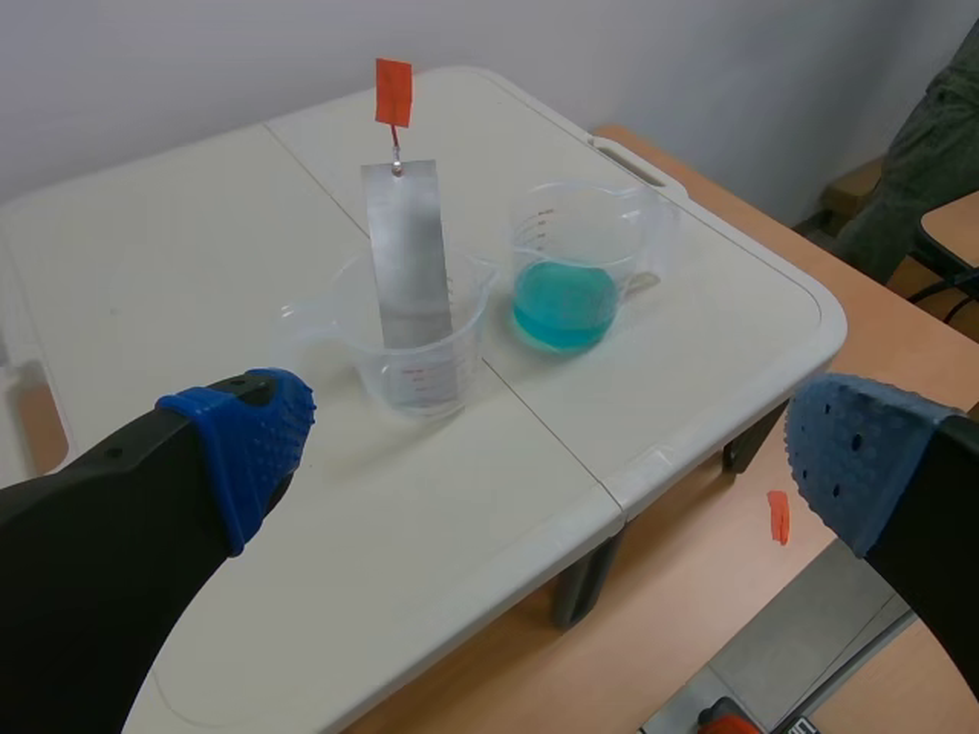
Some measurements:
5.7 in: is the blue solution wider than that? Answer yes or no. No.
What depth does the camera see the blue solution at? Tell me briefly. I'd say 16.0 in.
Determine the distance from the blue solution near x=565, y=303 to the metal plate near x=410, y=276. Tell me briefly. Straight line: 4.2 in.
